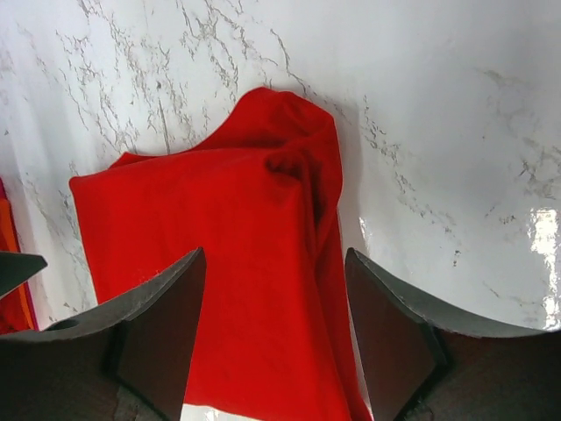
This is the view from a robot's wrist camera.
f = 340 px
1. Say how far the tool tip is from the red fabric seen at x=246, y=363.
12.6 cm.
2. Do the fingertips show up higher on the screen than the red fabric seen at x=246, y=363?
Yes.
